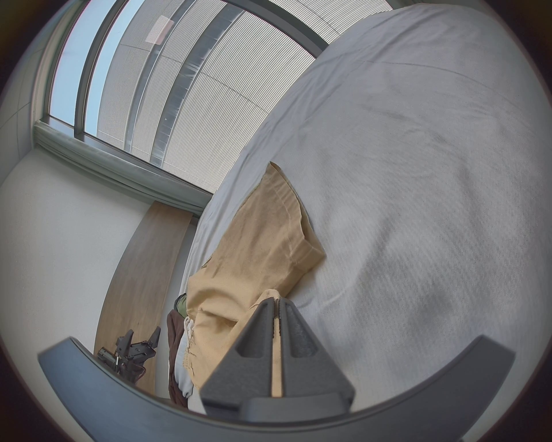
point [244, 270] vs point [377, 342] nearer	point [377, 342]
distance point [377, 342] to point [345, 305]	1.3 inches
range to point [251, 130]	37.4 inches
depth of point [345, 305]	3.6 inches
